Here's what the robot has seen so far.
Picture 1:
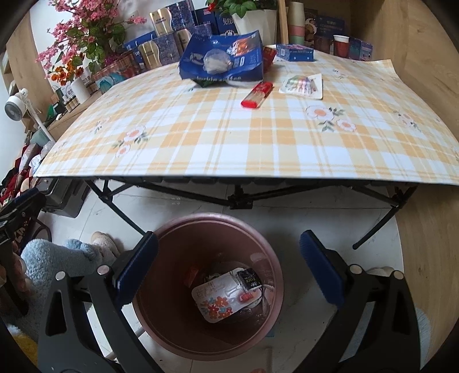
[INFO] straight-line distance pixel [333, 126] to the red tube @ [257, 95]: 11.5 cm.
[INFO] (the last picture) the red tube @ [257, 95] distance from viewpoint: 22.7 cm.
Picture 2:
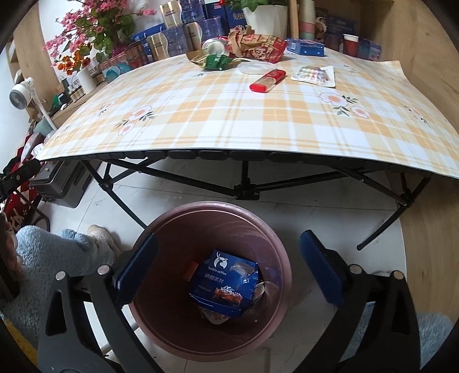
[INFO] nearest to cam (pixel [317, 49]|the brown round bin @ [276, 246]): The brown round bin @ [276, 246].
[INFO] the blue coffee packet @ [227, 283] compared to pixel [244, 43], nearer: Pixel [244, 43].
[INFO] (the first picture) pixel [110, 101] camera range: 41.3 cm.
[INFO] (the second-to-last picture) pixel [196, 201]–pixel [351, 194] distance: 68.8 cm.
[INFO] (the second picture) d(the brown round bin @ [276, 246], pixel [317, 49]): 48.5 cm.
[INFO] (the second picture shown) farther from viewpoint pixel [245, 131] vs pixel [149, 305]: Pixel [149, 305].
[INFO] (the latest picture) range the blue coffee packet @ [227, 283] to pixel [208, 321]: 11.1 cm.
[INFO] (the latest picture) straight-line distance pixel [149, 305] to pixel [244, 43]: 53.7 cm.
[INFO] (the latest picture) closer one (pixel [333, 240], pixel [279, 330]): Pixel [279, 330].
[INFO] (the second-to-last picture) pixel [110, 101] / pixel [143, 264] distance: 55.1 cm.
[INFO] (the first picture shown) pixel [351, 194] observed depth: 64.2 cm.
